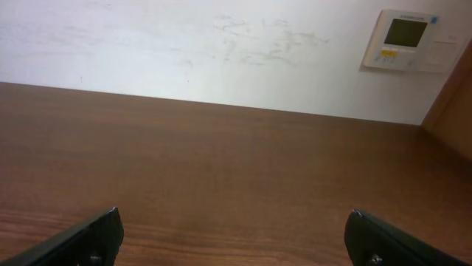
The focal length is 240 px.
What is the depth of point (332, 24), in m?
0.535
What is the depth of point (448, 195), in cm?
40.4
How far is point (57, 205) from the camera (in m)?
0.295
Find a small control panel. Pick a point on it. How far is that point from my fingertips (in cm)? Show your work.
Where the fingertips would meet: at (233, 220), depth ≈ 9.5 cm
Small control panel: at (405, 41), depth ≈ 54.2 cm
Forward = object depth − fingertip depth = 54.2 − 9.5 = 44.7 cm
Right of the fingertips ≈ 39.3 cm
Down from the fingertips ≈ -24.3 cm
Distance = √(forward² + right² + down²) = √(44.7² + 39.3² + (-24.3)²) = 64.3 cm
